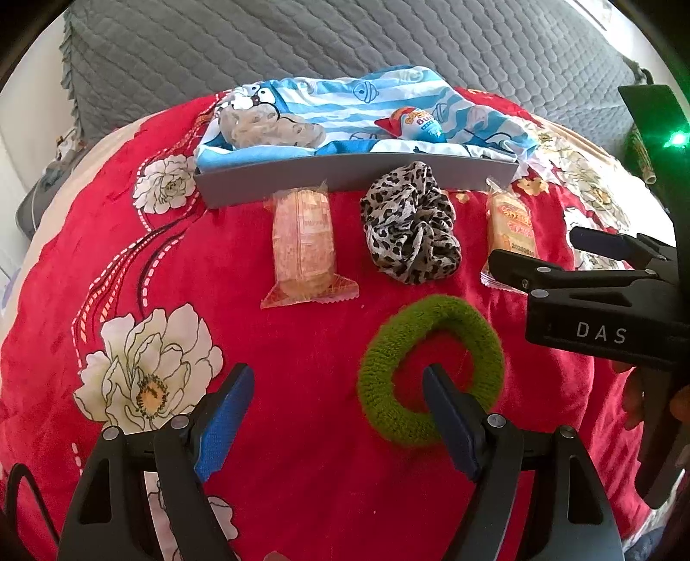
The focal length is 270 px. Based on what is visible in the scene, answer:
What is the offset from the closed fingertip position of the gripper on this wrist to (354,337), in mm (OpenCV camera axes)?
(8, -12, 14)

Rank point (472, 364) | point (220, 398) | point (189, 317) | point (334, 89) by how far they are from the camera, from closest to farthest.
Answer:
point (220, 398) → point (472, 364) → point (189, 317) → point (334, 89)

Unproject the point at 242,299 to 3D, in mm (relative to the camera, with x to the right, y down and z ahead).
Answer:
(-62, 2, 159)

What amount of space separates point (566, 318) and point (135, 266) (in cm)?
26.5

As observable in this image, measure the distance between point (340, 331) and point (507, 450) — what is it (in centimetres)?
10.6

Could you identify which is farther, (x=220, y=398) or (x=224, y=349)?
(x=224, y=349)

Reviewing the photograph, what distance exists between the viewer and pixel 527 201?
0.211 m

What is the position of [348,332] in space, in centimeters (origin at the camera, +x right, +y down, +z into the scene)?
(0.4, 2.0, 14.6)

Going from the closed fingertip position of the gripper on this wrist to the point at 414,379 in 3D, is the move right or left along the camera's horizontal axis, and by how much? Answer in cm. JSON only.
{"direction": "right", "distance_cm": 3.7}

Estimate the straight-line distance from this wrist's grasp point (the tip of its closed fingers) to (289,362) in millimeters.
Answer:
29

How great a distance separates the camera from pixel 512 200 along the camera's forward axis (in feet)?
0.590

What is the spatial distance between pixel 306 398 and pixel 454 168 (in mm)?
214

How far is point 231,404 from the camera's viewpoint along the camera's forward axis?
0.282ft

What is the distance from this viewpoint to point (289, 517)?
3.72 inches

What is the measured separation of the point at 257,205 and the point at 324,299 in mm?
110

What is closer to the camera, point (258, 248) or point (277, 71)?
point (258, 248)

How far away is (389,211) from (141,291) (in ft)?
0.598

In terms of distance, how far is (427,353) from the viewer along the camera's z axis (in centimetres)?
13.5

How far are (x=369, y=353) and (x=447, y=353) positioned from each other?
4.7 cm

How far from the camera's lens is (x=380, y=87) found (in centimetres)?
28.6

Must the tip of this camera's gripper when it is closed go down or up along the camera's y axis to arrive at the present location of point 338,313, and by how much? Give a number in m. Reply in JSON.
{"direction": "up", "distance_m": 0.024}

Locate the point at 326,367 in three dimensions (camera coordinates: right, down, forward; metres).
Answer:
(-0.008, 0.038, 0.137)

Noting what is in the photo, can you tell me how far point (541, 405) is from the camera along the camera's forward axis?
0.376 ft

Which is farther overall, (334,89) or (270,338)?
(334,89)

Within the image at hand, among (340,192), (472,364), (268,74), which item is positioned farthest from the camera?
(268,74)

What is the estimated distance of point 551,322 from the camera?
2.96 inches

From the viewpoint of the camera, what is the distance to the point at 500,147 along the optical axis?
191 mm
